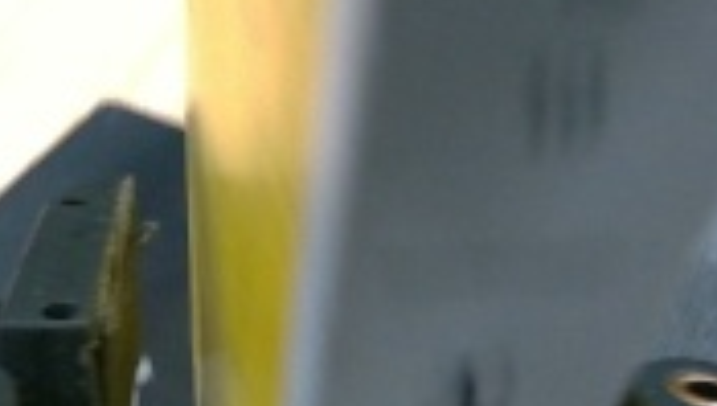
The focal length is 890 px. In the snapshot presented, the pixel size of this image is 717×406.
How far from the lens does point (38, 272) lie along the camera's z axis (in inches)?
3.34

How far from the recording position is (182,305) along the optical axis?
220 mm

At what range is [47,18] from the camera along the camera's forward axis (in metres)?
0.406

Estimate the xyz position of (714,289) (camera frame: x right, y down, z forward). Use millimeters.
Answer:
(492, 125, 1343)

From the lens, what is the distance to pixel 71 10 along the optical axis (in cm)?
41.4

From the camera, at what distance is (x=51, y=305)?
0.259ft

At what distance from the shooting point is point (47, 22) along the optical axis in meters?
0.402

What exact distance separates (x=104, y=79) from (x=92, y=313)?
0.312 meters

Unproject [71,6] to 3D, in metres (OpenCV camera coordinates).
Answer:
(-0.138, -0.095, 0.419)

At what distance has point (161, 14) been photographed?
1.389 feet

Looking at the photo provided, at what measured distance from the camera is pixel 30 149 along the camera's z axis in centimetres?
32.7

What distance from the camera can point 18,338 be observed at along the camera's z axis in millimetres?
75

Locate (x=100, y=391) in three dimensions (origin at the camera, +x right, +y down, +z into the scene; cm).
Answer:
(-2.3, 1.7, 7.7)
